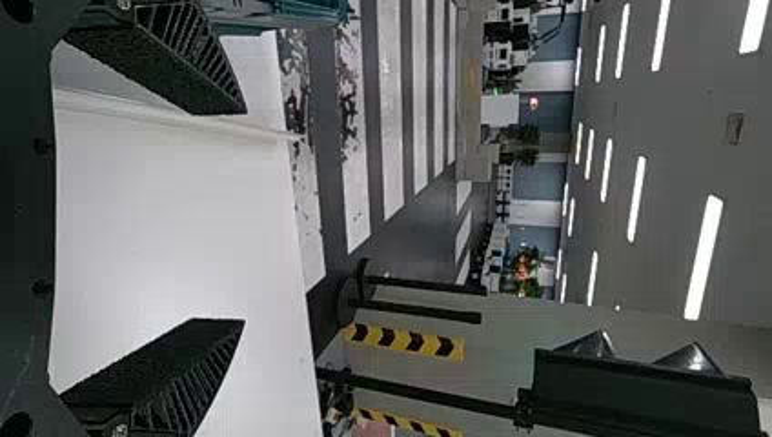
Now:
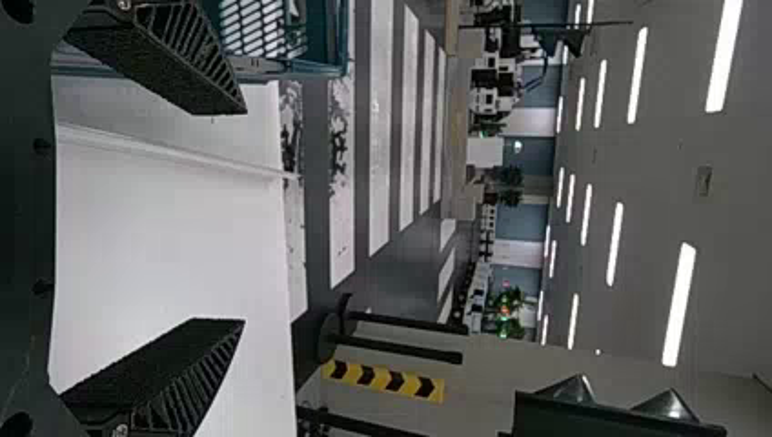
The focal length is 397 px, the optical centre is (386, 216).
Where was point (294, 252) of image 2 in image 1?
[309, 219]
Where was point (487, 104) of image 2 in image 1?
[501, 60]
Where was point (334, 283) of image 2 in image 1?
[351, 248]
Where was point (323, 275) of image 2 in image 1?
[339, 241]
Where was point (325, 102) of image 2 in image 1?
[332, 65]
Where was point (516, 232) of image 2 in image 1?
[533, 191]
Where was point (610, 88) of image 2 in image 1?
[633, 34]
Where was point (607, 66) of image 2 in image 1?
[630, 10]
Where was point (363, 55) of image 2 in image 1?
[369, 10]
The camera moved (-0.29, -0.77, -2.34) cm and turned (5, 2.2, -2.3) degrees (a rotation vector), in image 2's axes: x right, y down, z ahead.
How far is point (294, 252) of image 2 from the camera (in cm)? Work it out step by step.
Same point in image 1: (309, 219)
Lens distortion: small
Corrected for the turn = (309, 219) rotated by (-5, -2.2, 2.3) degrees = (292, 250)
Disparity in x = 292 - 294 = -2 px, too small to triangulate
Depth: about 212.0 cm
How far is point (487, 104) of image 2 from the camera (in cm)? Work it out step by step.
Same point in image 1: (501, 60)
Lens distortion: small
Corrected for the turn = (501, 60) rotated by (-5, -2.2, 2.3) degrees = (487, 104)
Disparity in x = 487 - 487 = 0 px, too small to triangulate
Depth: about 860.2 cm
